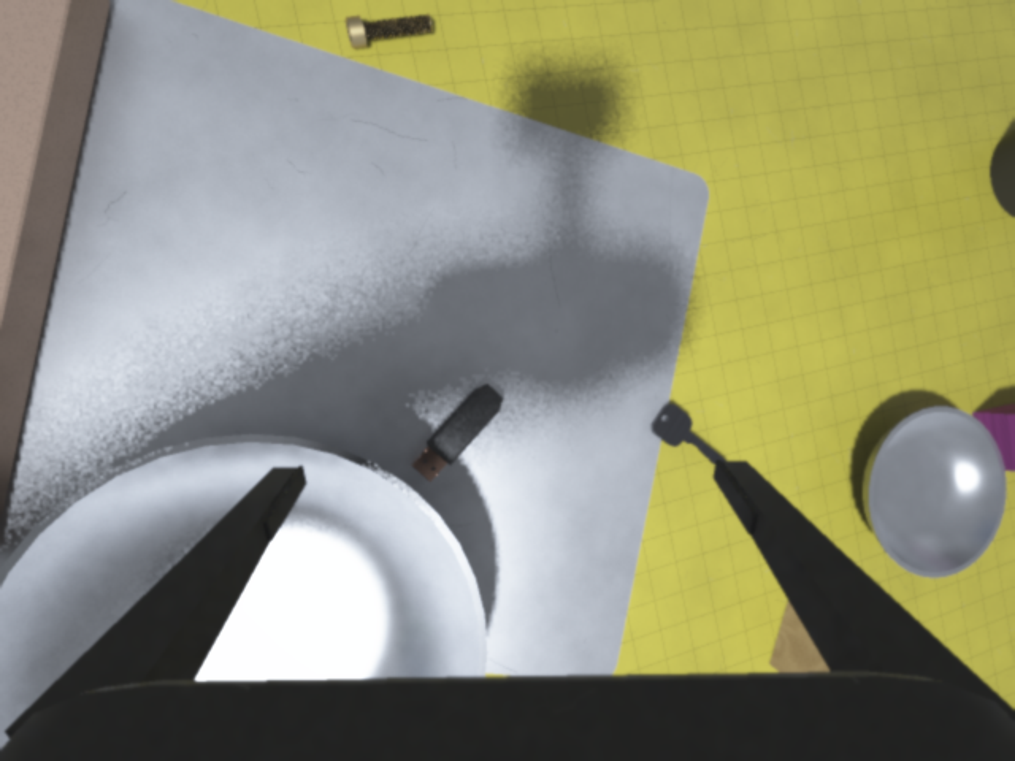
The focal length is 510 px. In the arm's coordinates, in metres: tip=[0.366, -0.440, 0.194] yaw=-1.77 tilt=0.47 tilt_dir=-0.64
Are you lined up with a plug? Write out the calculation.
Plug: pixel (459, 430)
Where the gripper would land: (455, 426)
Error right in the image ≈ 0.001 m
Error up in the image ≈ -0.002 m
Image right, in the arm's axes = (cos(yaw), sin(yaw)) = (cos(-1.77), sin(-1.77)) = (-0.198, -0.980)
Image up, in the arm's axes = (-sin(yaw), cos(yaw)) = (0.980, -0.198)
Move = error right × image right + error up × image up = 0.001 × (-0.198, -0.980) + (-0.002) × (0.980, -0.198) = (-0.002, -0.001) m
Goal = tip + move = (0.366, -0.440) + (-0.002, -0.001) = (0.364, -0.441) m
Length of the move = √((-0.002)² + (-0.001)²) = 0.002 m
Lined up (within 0.02 m)? 0.002 < 0.02, so yes
